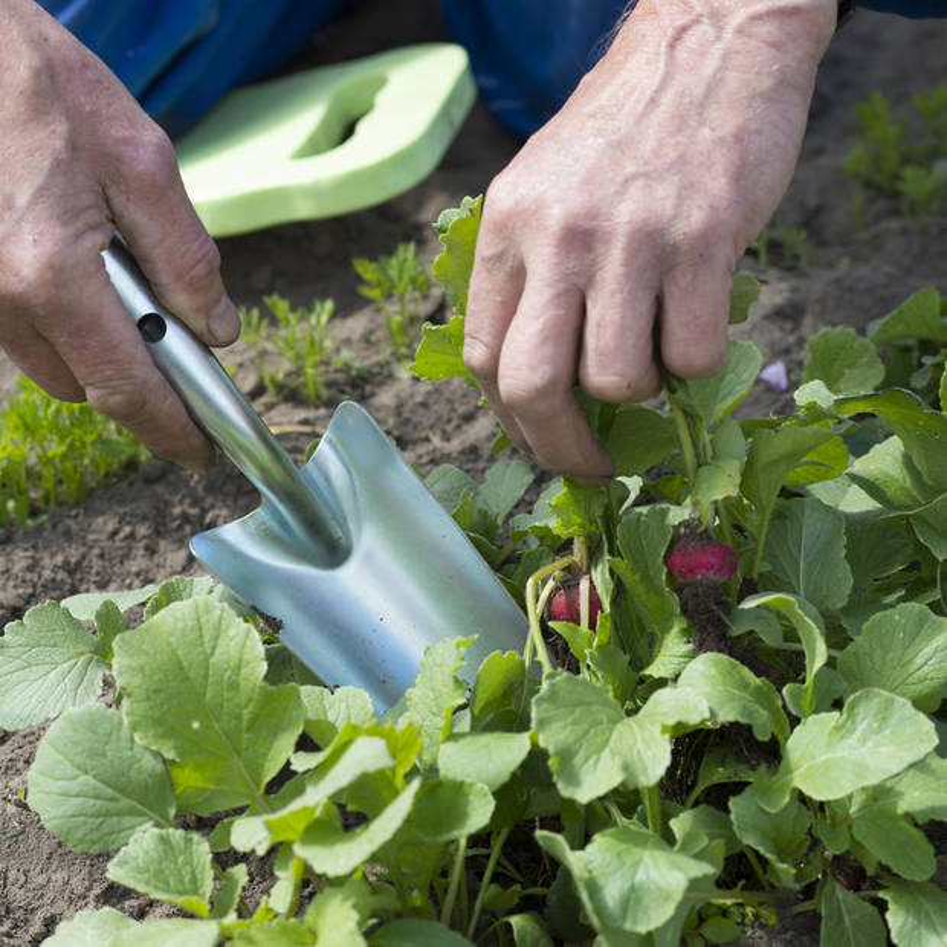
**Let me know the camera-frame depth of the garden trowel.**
Somewhere near 67.5 cm.

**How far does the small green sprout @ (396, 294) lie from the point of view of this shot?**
Estimated at 97.5 cm.

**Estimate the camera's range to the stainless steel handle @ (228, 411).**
Roughly 65.7 cm from the viewpoint.

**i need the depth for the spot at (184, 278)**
Roughly 66.4 cm.

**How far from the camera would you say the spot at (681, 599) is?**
Looks like 60.2 cm.

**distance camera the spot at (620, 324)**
The spot at (620, 324) sits about 57.1 cm away.

